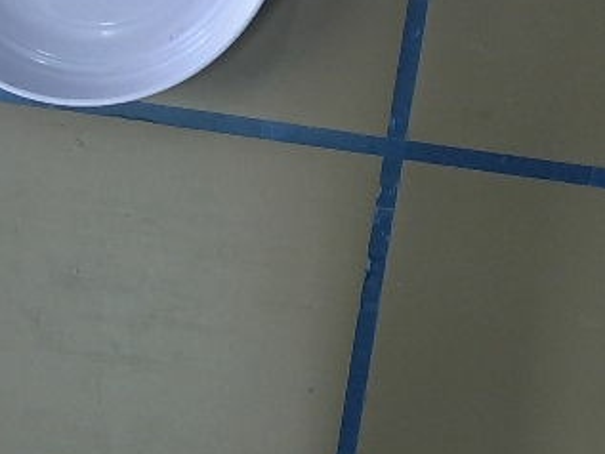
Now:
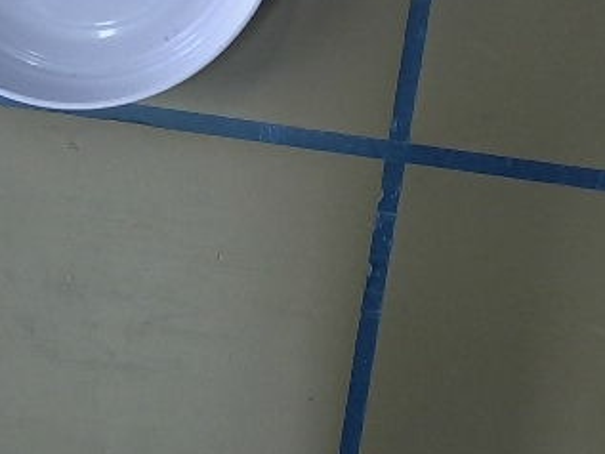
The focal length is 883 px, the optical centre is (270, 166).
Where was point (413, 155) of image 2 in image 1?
[410, 152]
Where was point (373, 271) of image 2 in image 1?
[371, 265]
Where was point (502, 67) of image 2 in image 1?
[498, 67]
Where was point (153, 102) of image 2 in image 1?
[158, 99]
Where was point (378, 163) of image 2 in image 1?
[377, 159]
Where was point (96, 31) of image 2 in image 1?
[102, 30]
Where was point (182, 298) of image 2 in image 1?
[185, 291]
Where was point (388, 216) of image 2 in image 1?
[386, 211]
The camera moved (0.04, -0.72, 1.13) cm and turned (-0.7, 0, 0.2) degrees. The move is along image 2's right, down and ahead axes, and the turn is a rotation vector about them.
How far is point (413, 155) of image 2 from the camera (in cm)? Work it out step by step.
In image 1: (410, 152)
Lens distortion: small
With the camera's turn undone = (410, 152) rotated by (0.7, 0, -0.2) degrees = (410, 141)
Disparity in y = 141 − 155 = -14 px
Pixels from centre = 141 − 166 = -25 px
Depth = (focal length × move down − pixels from centre × move ahead) / disparity = (883 × (-0.72) − (-25) × 1.13) / (-14) = (-635.76 − (-28.25)) / (-14) = -607.51 / (-14) = 43.4 cm
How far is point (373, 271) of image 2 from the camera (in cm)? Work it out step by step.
In image 1: (371, 265)
Lens distortion: small
With the camera's turn undone = (371, 265) rotated by (0.7, 0, -0.2) degrees = (371, 254)
Disparity in y = 254 − 271 = -17 px
Pixels from centre = 254 − 166 = 88 px
Depth = (focal length × move down − pixels from centre × move ahead) / disparity = (883 × (-0.72) − 88 × 1.13) / (-17) = (-635.76 − 99.44) / (-17) = -735.2 / (-17) = 43.2 cm
